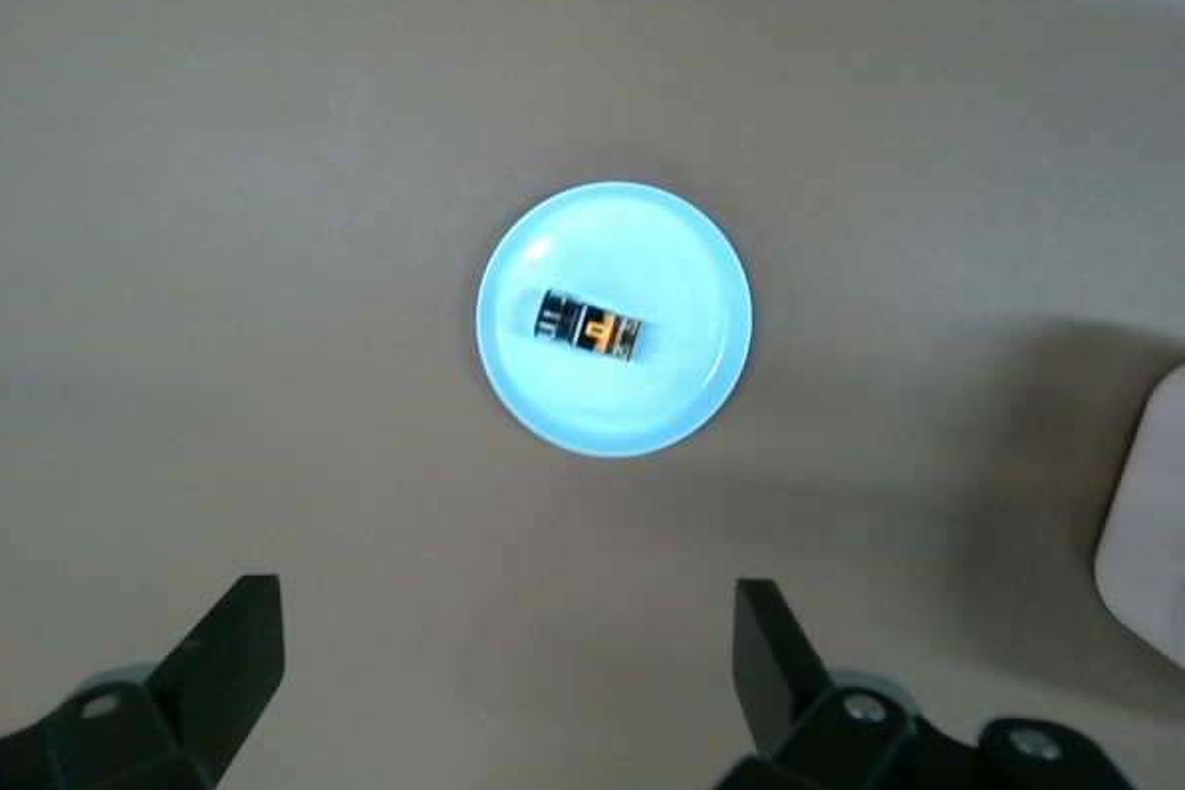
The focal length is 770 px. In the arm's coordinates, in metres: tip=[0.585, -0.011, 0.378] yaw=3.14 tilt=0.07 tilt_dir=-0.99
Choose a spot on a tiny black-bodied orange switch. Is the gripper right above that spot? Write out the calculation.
Tiny black-bodied orange switch: pixel (586, 328)
Spot straight below the gripper: (563, 401)
Offset right in the picture ≈ 0.018 m
Offset up in the picture ≈ 0.052 m
Picture right, in the arm's axes = (cos(yaw), sin(yaw)) = (cos(3.14), sin(3.14)) = (-1.000, 0.002)
Picture up, in the arm's axes = (-sin(yaw), cos(yaw)) = (-0.002, -1.000)
Move = offset right × picture right + offset up × picture up = 0.018 × (-1.000, 0.002) + 0.052 × (-0.002, -1.000) = (-0.018, -0.052) m
Target = tip + move = (0.585, -0.011) + (-0.018, -0.052) = (0.567, -0.063) m
Distance to move = √((-0.018)² + (-0.052)²) = 0.055 m
Lined up (within 0.02 m)? 0.055 ≥ 0.02, so no
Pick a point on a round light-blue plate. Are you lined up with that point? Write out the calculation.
Round light-blue plate: pixel (693, 366)
Spot straight below the gripper: (563, 401)
Offset right in the picture ≈ 0.091 m
Offset up in the picture ≈ 0.024 m
Picture right, in the arm's axes = (cos(yaw), sin(yaw)) = (cos(3.14), sin(3.14)) = (-1.000, 0.002)
Picture up, in the arm's axes = (-sin(yaw), cos(yaw)) = (-0.002, -1.000)
Move = offset right × picture right + offset up × picture up = 0.091 × (-1.000, 0.002) + 0.024 × (-0.002, -1.000) = (-0.091, -0.024) m
Target = tip + move = (0.585, -0.011) + (-0.091, -0.024) = (0.494, -0.035) m
Distance to move = √((-0.091)² + (-0.024)²) = 0.094 m
Lined up (within 0.02 m)? 0.094 ≥ 0.02, so no
